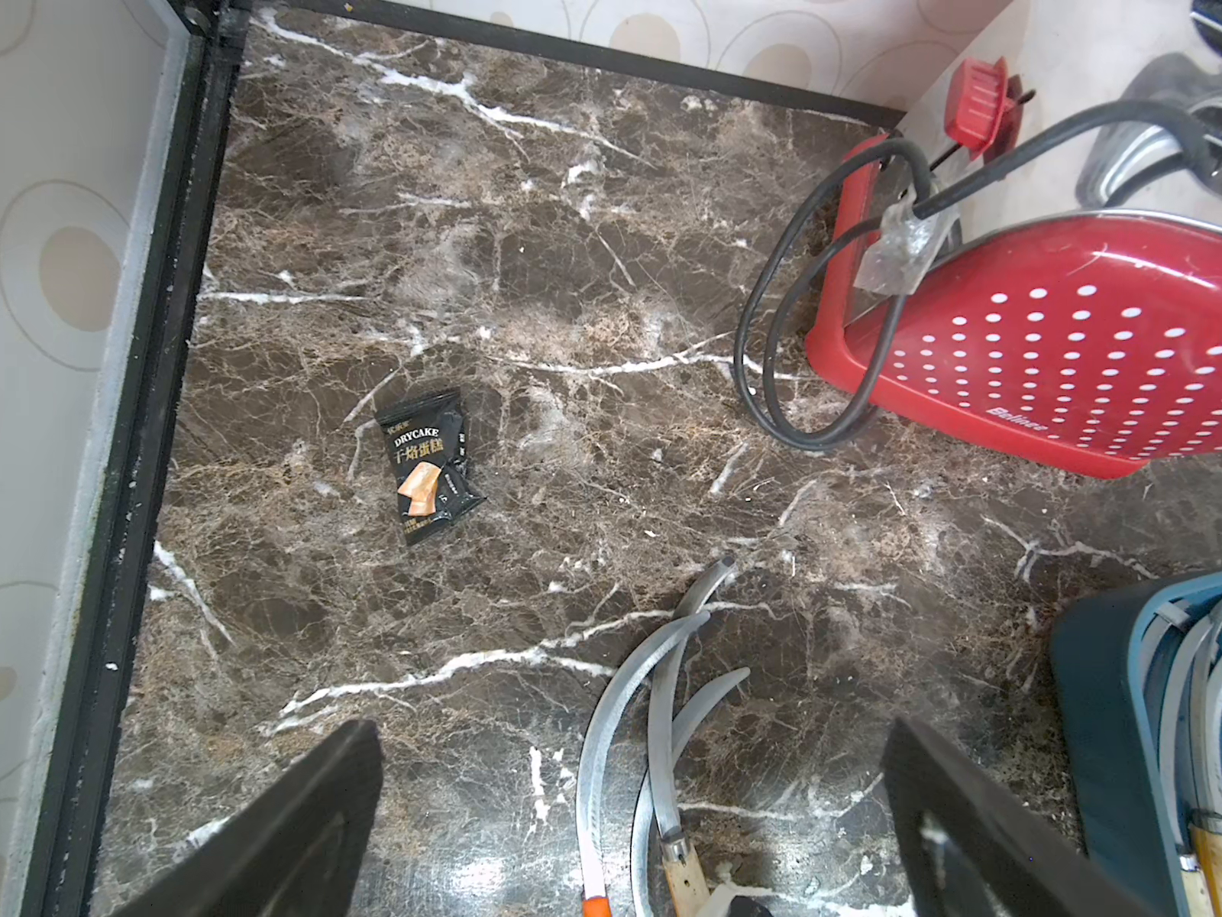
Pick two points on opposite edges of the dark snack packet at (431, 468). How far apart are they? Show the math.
True size ~ 7.6 cm
Edges: (415, 399), (446, 527)
Apparent size = sqrt((446 - 415)**2 + (527 - 399)**2) = 132 px
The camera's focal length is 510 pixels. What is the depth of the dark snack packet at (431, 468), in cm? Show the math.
Depth = focal length * true size / apparent size = 510 * 7.6 / 132 = 29.4 cm
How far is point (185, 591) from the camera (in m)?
0.293
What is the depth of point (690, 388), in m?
0.363
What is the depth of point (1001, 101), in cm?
24.3
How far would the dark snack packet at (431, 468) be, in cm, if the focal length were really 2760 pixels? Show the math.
Depth = focal length * true size / apparent size = 2760 * 7.6 / 132 = 158.9 cm
